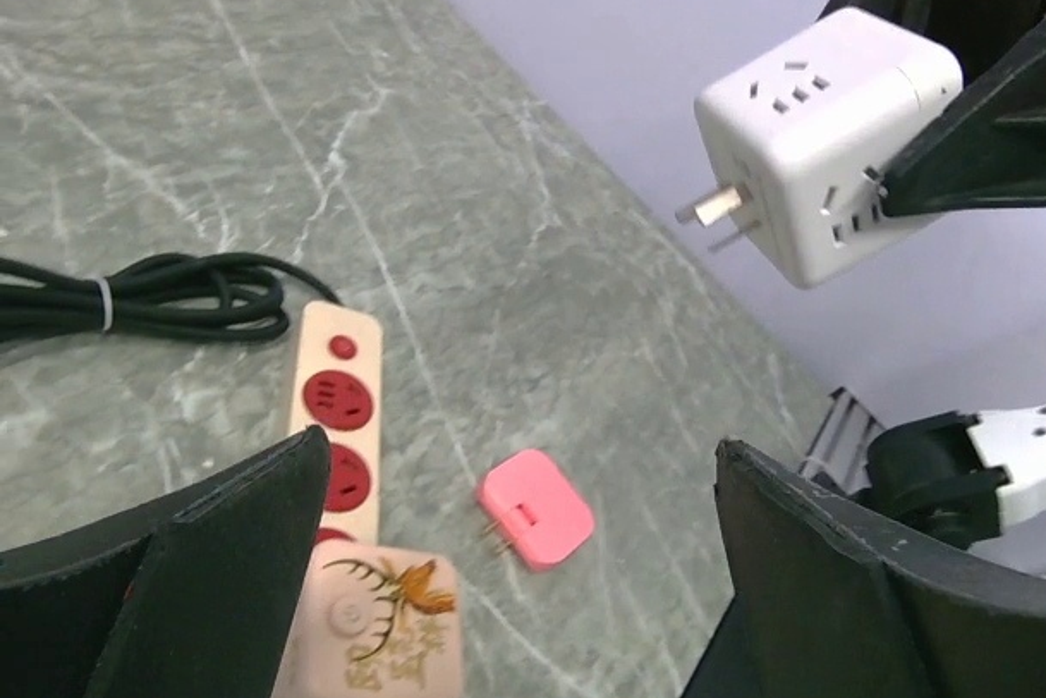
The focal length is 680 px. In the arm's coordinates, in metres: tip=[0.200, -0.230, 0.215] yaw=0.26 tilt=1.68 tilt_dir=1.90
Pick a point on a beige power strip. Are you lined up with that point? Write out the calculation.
Beige power strip: at (337, 367)
Going straight down, the gripper lands at: (350, 635)
Offset right in the image ≈ -0.024 m
Offset up in the image ≈ 0.162 m
Image right, in the arm's axes = (cos(yaw), sin(yaw)) = (cos(0.26), sin(0.26)) = (0.966, 0.257)
Image up, in the arm's axes = (-sin(yaw), cos(yaw)) = (-0.257, 0.966)
Move = offset right * image right + offset up * image up = -0.024 * (0.966, 0.257) + 0.162 * (-0.257, 0.966) = (-0.065, 0.150) m
New position = tip + move = (0.200, -0.230) + (-0.065, 0.150) = (0.135, -0.080) m
Length of the move = sqrt((-0.065)^2 + 0.150^2) = 0.163 m
Lined up (within 0.02 m)? 0.163 >= 0.02, so no
